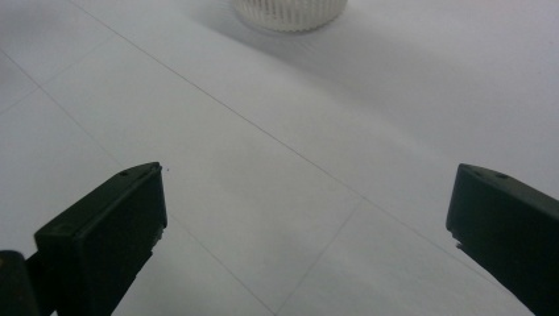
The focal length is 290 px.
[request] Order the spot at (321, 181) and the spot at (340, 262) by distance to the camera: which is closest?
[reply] the spot at (340, 262)
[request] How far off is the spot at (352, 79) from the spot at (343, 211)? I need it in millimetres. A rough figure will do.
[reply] approximately 115 millimeters
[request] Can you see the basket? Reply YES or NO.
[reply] YES
